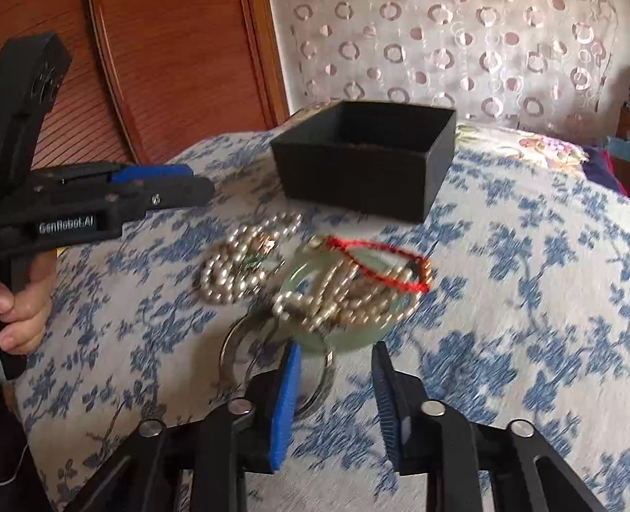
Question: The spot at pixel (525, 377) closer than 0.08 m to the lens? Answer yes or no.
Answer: No.

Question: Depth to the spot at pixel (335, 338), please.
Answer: Roughly 0.149 m.

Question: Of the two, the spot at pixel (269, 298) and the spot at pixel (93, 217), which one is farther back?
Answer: The spot at pixel (269, 298).

